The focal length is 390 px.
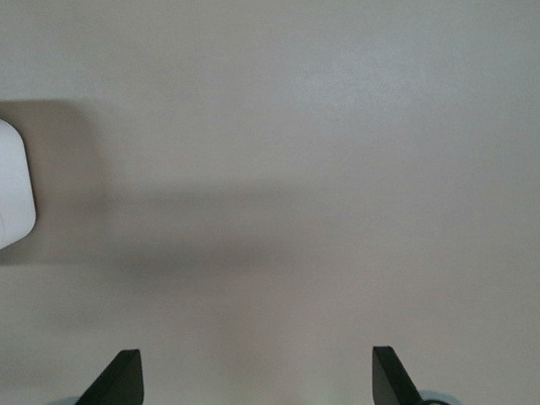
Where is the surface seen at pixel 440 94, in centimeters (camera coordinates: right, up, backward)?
(25.0, 15.8, -56.4)

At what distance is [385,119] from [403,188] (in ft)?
0.356

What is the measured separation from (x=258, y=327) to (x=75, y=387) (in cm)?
36.6

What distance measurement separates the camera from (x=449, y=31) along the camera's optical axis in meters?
0.547

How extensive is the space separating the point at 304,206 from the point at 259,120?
5.84 inches

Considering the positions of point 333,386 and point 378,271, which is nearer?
point 378,271

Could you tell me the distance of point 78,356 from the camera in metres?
0.702

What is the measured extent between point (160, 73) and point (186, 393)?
54.9cm

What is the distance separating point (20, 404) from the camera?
2.407ft

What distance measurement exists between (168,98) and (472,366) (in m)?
0.666

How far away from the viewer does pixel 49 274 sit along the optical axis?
67.4 centimetres

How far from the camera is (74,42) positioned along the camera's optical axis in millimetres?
595

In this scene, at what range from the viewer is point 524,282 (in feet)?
1.995

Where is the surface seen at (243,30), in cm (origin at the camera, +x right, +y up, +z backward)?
(-3.7, 24.8, -57.1)

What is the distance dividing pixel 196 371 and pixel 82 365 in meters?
0.209

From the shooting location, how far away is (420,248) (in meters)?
0.612

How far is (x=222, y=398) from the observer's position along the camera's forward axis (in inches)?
27.40

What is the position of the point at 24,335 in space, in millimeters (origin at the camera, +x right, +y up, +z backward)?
(-439, -239, -703)

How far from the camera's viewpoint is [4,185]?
0.563 m

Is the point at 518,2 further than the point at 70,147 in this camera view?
No

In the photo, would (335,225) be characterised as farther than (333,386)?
No
